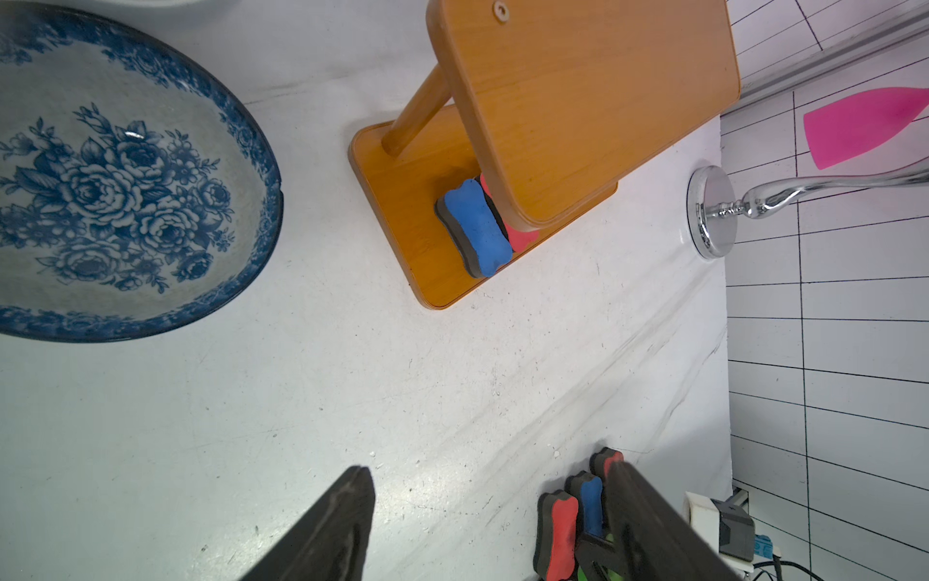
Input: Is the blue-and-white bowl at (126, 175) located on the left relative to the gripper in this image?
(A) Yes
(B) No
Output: A
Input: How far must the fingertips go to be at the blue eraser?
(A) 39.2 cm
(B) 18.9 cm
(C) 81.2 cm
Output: B
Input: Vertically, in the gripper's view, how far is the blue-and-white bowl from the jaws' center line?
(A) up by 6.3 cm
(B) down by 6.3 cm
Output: A
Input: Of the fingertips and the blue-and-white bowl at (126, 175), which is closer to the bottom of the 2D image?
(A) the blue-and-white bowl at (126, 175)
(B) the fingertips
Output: B
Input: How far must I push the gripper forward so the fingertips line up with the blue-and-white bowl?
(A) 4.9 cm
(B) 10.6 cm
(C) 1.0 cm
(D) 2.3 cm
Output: B
